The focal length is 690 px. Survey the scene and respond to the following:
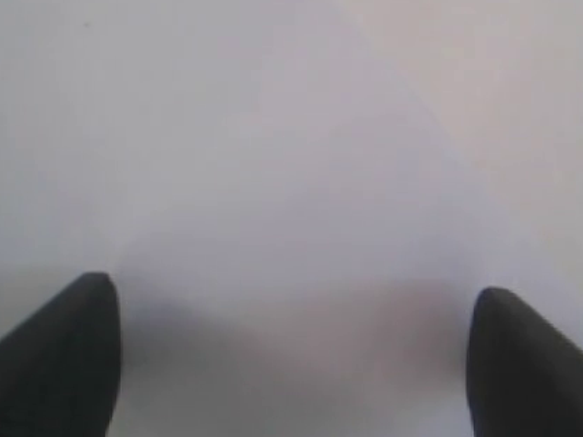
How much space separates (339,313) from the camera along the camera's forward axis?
12.9cm

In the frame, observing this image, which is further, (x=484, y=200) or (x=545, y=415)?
(x=484, y=200)

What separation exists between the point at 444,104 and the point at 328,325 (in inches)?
1.83

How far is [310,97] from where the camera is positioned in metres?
0.13

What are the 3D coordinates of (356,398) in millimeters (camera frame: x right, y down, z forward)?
(12, 33, 130)

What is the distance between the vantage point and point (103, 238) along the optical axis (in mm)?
127

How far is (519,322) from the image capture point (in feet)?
0.34

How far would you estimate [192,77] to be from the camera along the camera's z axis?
0.12 metres

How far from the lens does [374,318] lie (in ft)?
0.42

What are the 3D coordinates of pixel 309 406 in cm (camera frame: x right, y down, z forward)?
(0.3, 3.5, 13.0)

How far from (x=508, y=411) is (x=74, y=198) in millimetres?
82

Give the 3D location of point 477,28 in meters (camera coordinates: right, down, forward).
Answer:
(0.034, -0.035, 0.126)

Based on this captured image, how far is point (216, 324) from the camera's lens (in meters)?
0.13

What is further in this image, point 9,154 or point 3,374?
point 9,154

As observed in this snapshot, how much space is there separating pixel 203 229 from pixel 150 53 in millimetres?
33

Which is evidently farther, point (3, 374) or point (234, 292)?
point (234, 292)

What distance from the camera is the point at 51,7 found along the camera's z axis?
12.4cm

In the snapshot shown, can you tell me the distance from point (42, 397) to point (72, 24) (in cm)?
6.8

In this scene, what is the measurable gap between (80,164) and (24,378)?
0.05 m

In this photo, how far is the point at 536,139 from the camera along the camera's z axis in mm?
128

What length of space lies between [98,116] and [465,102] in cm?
6.7
